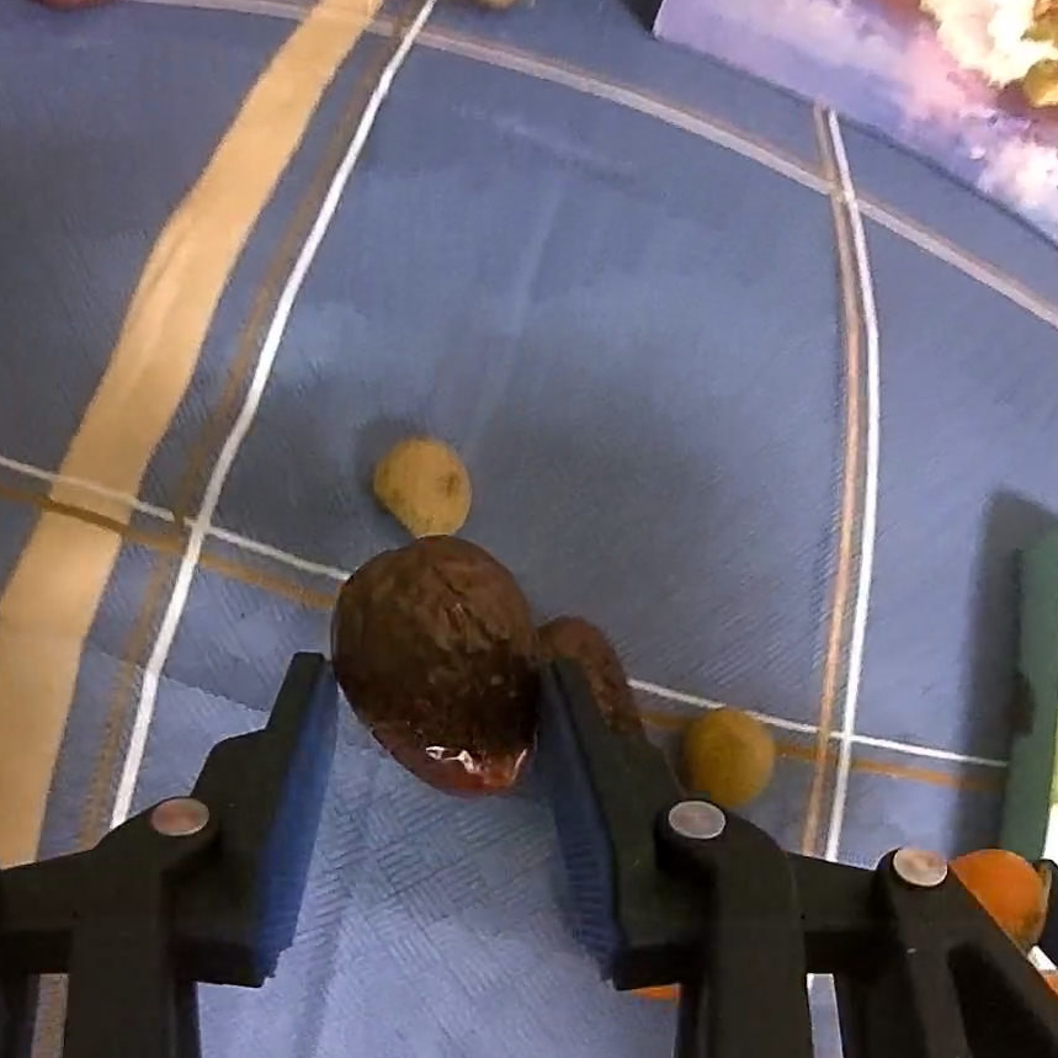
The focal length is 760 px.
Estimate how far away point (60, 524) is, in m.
0.190
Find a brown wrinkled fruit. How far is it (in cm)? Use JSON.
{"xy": [431, 622], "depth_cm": 11.8}
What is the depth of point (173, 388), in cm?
20.8
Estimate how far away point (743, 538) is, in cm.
21.7
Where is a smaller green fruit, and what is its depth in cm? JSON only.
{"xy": [726, 750], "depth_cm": 17.6}
